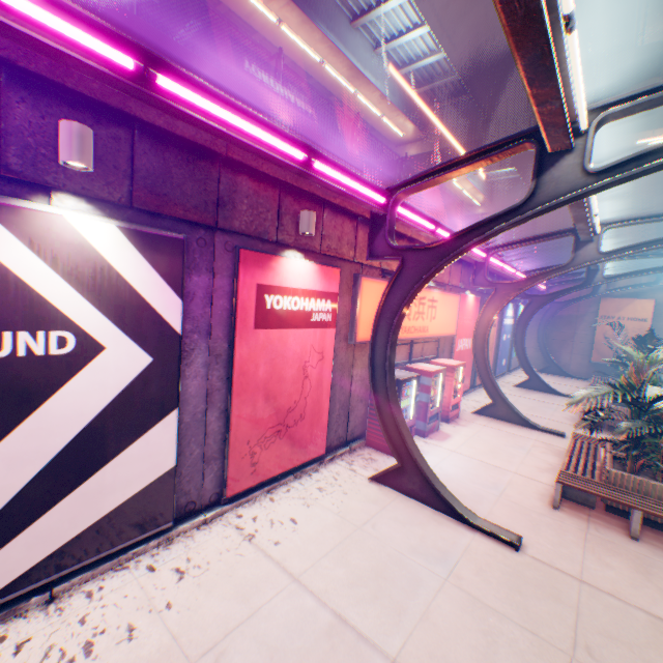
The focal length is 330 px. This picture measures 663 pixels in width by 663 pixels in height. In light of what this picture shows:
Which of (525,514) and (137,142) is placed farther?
(525,514)

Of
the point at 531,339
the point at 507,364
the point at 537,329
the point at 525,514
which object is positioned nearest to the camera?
the point at 525,514

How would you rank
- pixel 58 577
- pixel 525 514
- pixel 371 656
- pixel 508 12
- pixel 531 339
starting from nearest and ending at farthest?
pixel 508 12 < pixel 371 656 < pixel 58 577 < pixel 525 514 < pixel 531 339

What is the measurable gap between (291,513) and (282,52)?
8494 mm

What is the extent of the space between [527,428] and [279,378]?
970 centimetres

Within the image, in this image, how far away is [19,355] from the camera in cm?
352

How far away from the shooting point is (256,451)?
618cm

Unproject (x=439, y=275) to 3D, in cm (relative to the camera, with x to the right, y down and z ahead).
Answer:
(387, -202, 1185)

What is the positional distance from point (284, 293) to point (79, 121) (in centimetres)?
358

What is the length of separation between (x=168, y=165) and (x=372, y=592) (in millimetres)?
6403

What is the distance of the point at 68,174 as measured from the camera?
147 inches

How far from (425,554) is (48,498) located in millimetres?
5204

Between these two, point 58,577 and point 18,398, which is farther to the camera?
point 58,577

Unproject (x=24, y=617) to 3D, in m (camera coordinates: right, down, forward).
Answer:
(-3.48, 3.24, 3.75)

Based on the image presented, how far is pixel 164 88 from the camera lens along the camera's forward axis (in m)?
3.51

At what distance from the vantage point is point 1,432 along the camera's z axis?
3.48m

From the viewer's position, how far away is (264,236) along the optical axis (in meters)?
5.86

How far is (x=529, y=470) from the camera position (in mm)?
8359

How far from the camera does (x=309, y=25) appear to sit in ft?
40.1

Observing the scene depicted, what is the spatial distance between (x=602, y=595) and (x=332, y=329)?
19.8 feet

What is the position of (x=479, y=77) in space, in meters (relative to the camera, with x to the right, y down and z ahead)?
(6.31, -10.88, 14.18)

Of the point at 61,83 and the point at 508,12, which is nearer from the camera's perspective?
the point at 508,12

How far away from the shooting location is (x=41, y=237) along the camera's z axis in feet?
11.6
